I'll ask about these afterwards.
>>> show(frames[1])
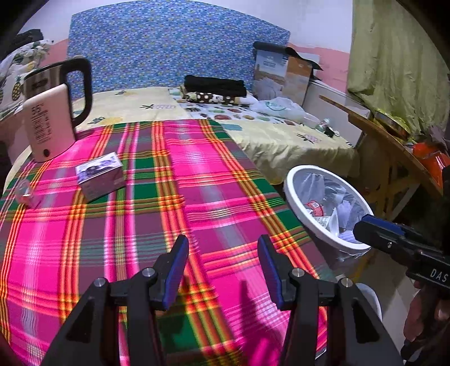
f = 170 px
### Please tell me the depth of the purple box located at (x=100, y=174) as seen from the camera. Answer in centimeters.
19.0 centimeters

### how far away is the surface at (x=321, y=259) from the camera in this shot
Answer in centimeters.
19.8 centimeters

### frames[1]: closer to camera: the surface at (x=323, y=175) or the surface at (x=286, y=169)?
the surface at (x=323, y=175)

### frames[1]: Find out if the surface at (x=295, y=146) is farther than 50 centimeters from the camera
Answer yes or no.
yes

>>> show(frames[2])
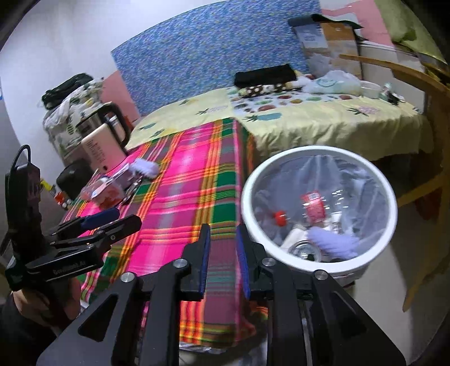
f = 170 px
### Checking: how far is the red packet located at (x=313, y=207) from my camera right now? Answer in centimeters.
26.5 centimeters

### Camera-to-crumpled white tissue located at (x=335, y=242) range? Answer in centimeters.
19.3 centimeters

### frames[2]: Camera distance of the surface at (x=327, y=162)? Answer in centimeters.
28.6 centimeters

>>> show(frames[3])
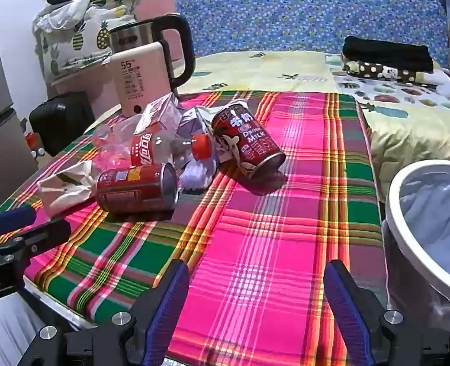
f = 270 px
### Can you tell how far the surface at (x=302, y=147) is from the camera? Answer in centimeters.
36.1 centimeters

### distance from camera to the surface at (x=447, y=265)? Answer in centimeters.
29.2 centimeters

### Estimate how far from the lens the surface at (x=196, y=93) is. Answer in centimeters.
64.1 centimeters

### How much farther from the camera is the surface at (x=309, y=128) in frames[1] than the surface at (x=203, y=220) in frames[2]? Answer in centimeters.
75.6 centimeters

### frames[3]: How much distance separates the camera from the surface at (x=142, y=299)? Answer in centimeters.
8.6 centimeters

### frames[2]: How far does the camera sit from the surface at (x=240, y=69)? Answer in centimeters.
118.9 centimeters

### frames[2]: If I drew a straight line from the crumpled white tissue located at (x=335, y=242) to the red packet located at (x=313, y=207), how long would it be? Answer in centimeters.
8.3 centimeters

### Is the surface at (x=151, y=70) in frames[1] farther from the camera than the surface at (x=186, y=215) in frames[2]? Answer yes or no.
yes

